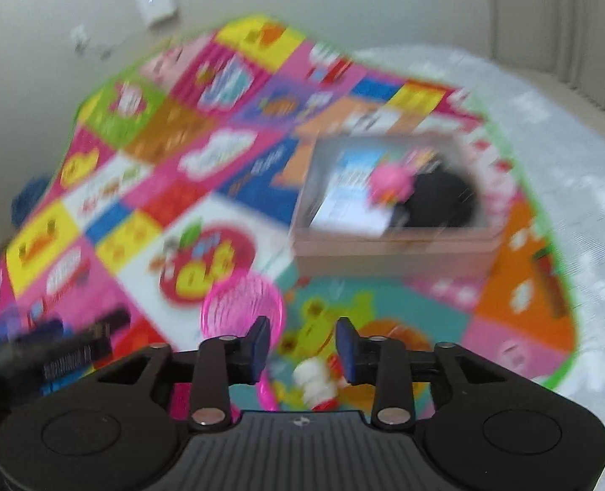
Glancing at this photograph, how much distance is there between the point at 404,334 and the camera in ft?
0.88

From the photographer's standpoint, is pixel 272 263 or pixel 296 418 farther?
pixel 272 263

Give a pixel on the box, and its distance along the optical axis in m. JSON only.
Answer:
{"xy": [394, 255], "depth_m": 0.284}

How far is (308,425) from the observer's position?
55 millimetres

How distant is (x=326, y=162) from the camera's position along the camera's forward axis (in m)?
0.42

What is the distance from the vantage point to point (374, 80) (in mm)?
657

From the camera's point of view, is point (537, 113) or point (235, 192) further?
point (537, 113)

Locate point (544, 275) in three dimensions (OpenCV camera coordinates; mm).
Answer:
(263, 32, 266)

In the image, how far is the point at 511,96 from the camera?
0.59m

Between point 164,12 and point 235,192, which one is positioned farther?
point 164,12

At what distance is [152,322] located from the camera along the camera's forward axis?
0.33 meters

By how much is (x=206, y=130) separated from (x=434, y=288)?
58.4cm

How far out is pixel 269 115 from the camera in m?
0.64

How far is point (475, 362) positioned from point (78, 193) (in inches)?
30.64

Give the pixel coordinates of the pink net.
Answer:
(243, 306)

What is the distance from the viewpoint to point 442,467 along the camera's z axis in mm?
40

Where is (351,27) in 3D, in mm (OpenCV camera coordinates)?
(198, -885, 1042)

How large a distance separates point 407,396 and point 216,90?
0.80 meters

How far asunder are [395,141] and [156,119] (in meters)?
0.61

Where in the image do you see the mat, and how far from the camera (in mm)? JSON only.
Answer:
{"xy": [519, 294], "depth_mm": 263}
